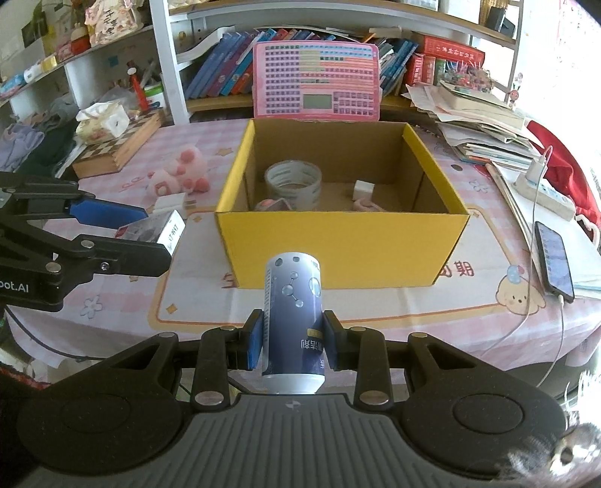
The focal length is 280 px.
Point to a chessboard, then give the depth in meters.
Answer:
[120,145], 0.525 meters

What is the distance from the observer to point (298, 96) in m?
0.619

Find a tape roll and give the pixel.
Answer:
[293, 182]

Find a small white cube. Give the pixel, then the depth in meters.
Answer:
(363, 189), 0.401 meters

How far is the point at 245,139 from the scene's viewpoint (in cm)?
33.7

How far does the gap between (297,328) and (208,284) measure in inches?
9.00

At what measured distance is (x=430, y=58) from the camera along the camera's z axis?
59.0cm

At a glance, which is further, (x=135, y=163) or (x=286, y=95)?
(x=286, y=95)

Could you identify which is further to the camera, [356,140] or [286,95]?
[286,95]

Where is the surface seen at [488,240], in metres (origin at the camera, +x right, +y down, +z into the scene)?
(0.313, -0.015, 0.364)

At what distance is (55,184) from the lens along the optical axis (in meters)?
0.137

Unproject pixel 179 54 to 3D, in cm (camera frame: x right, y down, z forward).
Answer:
(-29.0, -50.9, 55.9)

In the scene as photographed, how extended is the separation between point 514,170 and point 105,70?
1.350 metres

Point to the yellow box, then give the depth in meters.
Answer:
[342,252], 0.269 meters

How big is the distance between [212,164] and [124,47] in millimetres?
775

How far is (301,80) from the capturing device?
0.602 metres

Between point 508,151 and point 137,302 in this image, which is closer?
point 137,302

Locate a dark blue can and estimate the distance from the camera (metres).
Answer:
(295, 315), 0.130 metres

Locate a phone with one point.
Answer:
(554,253)

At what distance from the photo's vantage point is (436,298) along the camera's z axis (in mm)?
306

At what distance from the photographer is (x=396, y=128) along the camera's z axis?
1.225ft

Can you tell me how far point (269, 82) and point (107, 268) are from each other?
2.146 ft

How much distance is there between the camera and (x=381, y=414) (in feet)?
0.164
